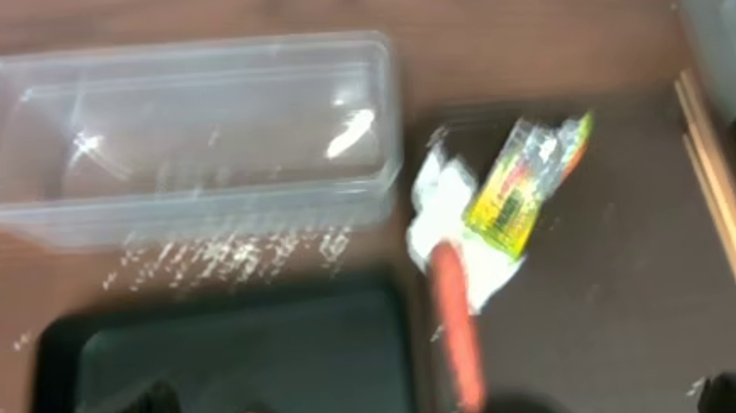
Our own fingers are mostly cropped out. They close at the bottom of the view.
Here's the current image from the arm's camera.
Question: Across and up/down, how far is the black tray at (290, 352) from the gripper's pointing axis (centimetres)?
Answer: To line the gripper up with the black tray at (290, 352) in its own frame, it should move 11.8 centimetres to the left and 21.4 centimetres down.

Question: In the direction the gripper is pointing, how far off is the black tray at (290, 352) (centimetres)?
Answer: Approximately 26.2 centimetres.

